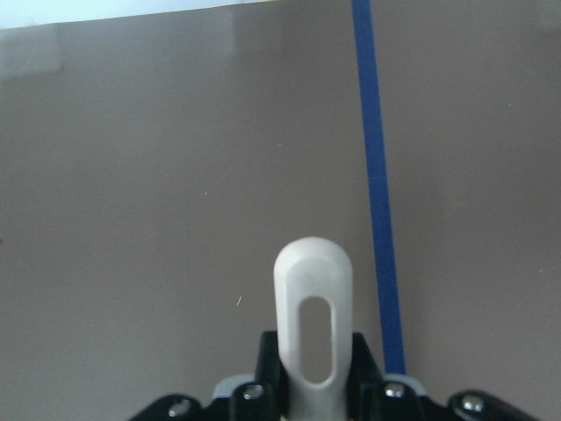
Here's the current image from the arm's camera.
| farther one between point (60, 367) and point (281, 296) | Point (60, 367). |
